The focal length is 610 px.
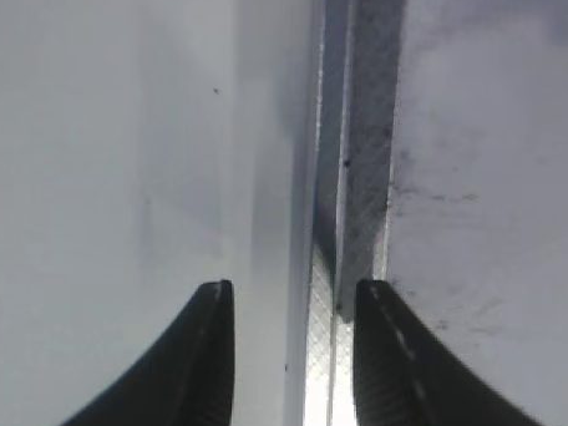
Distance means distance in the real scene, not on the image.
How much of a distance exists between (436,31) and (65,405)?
0.119 meters

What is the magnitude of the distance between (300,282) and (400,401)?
0.185 feet

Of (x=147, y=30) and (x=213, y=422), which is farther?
(x=147, y=30)

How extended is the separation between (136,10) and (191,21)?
11mm

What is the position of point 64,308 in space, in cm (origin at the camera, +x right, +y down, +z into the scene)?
(-4.9, 2.1, 14.1)

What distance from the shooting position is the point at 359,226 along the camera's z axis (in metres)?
0.133

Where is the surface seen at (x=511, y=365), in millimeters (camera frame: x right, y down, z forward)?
(52, 34, 144)

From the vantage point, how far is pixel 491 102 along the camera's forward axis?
0.123 meters

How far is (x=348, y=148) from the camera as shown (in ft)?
0.417

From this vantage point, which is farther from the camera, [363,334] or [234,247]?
[234,247]

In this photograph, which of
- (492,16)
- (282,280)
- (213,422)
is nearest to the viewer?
(213,422)

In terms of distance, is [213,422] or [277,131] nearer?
[213,422]

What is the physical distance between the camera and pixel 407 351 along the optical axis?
0.091 m

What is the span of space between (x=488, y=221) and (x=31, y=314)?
0.338ft

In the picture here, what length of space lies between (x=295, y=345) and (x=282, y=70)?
0.063 m

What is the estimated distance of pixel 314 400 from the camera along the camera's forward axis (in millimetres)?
147

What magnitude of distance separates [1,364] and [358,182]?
0.301ft

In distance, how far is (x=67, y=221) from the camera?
13.4 centimetres

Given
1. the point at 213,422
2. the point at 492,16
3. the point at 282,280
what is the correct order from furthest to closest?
the point at 282,280
the point at 492,16
the point at 213,422

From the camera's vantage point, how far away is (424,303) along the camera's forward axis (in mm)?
138

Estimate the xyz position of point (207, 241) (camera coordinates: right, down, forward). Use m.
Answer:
(-0.017, 0.006, 0.136)

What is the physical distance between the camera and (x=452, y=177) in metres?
0.129

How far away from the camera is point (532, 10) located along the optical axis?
0.117 meters
